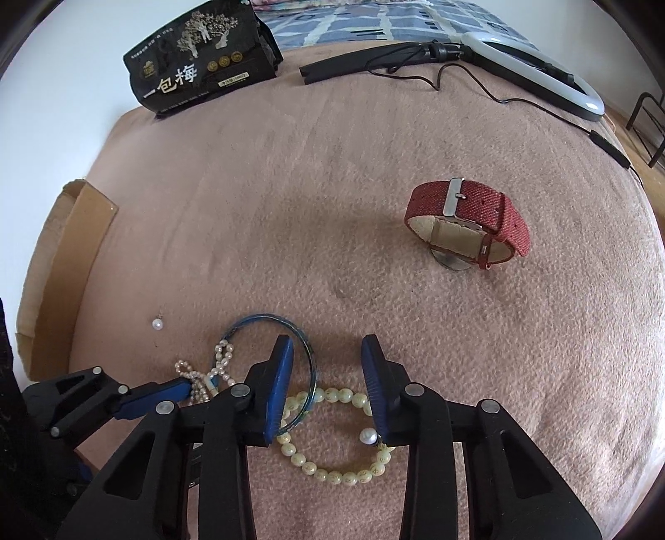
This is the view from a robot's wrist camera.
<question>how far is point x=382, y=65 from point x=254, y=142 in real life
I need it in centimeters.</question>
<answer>About 18.1 cm.</answer>
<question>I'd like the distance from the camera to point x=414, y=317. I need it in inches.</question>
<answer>Somewhere near 4.9 in.</answer>
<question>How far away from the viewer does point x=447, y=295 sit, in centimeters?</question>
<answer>Estimated at 12.6 cm.</answer>
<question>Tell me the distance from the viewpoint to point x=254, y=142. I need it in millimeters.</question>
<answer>Its depth is about 208 mm.</answer>
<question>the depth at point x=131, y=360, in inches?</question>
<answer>6.1 in or so.</answer>
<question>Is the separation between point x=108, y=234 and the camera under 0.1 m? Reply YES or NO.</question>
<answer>NO</answer>
